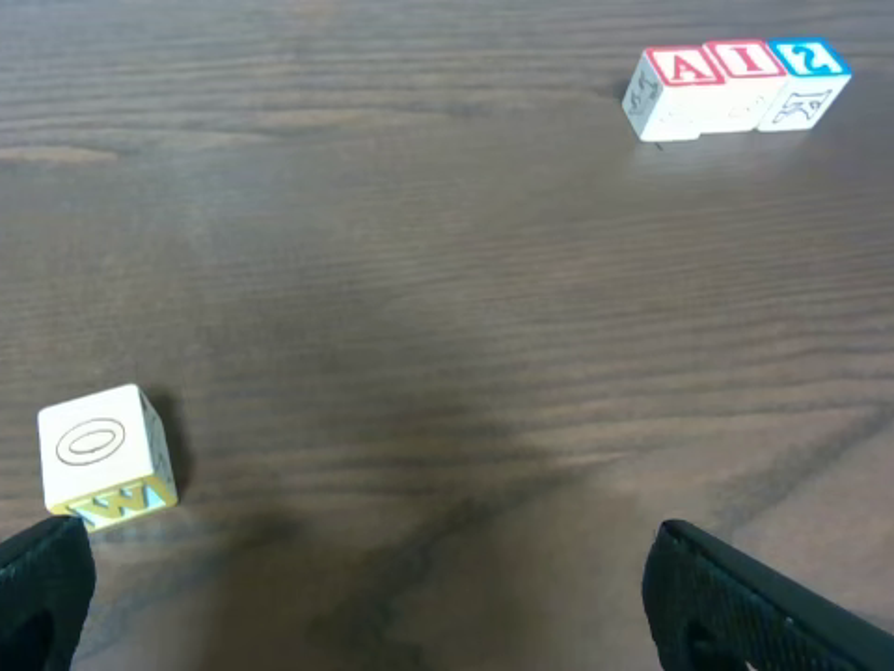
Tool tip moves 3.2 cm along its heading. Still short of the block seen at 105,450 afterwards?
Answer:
Yes.
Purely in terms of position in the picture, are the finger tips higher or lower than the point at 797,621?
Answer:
Higher.
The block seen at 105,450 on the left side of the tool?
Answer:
Yes.
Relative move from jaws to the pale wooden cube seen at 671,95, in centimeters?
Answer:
Right: 13.8 cm, up: 5.1 cm, forward: 21.9 cm.
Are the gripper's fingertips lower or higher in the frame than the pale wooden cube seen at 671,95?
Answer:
Lower.
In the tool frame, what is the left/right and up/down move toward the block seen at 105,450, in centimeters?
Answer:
Left: 7.2 cm, down: 3.1 cm.
